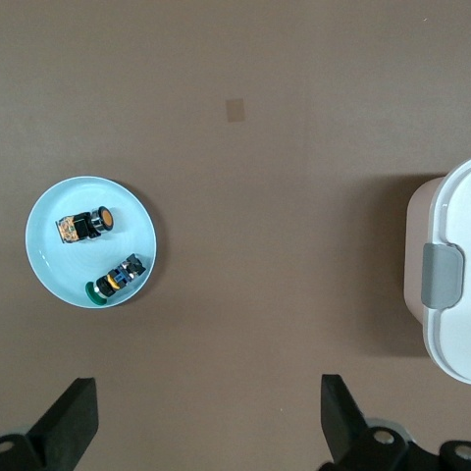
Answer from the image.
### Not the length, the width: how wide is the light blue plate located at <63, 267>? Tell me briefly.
The width across the light blue plate located at <63, 267> works out to 18.2 cm.

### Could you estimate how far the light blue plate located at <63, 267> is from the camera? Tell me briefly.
The z-distance from the camera to the light blue plate located at <63, 267> is 54.1 cm.

